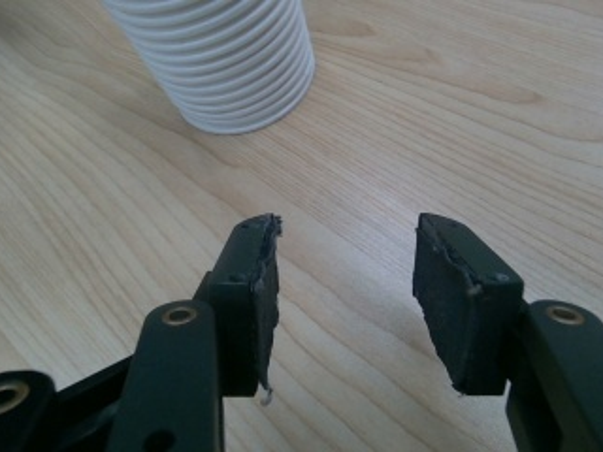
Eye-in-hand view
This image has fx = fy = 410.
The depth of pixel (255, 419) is 0.134 m.
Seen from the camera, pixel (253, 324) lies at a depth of 0.073 m.
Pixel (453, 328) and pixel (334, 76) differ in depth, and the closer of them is pixel (453, 328).
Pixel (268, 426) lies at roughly 0.133 m from the camera.
